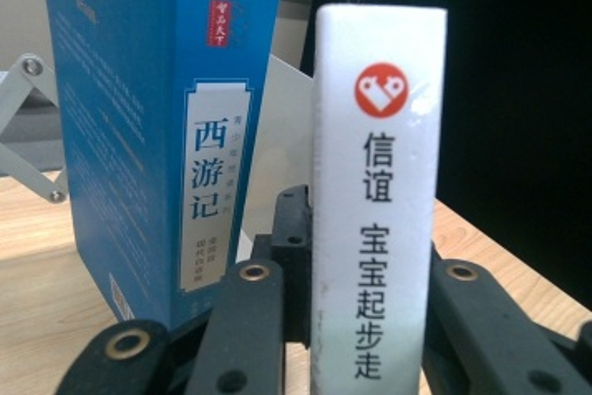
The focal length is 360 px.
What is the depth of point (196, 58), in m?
0.093
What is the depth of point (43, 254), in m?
0.282
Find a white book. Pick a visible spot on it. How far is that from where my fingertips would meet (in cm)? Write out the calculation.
Where the fingertips would meet: at (332, 216), depth ≈ 11.2 cm
White book: at (380, 42), depth ≈ 5.5 cm
Forward = object depth - fingertip depth = 5.5 - 11.2 = -5.7 cm
Right of the fingertips ≈ 0.2 cm
Down from the fingertips ≈ -3.0 cm
Straight-line distance = √(forward² + right² + down²) = √((-5.7)² + 0.2² + (-3.0)²) = 6.4 cm
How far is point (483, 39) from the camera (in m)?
0.719
